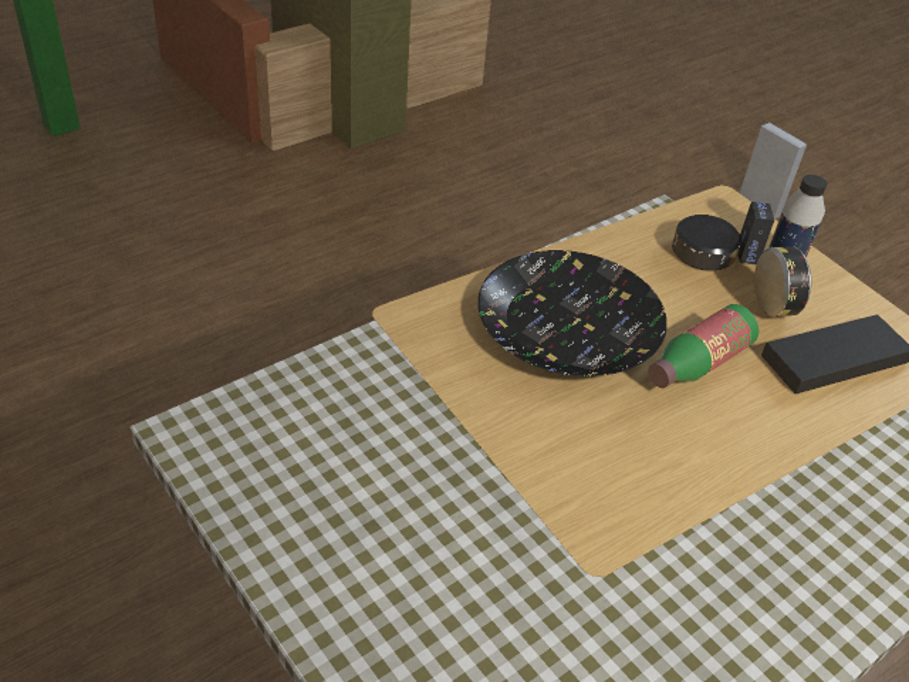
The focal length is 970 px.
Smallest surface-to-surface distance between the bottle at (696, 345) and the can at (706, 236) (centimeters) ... 11cm
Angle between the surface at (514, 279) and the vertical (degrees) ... 61°
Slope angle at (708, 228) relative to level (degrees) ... 0°
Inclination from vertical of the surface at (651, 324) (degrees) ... 60°
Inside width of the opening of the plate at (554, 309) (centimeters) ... 22cm
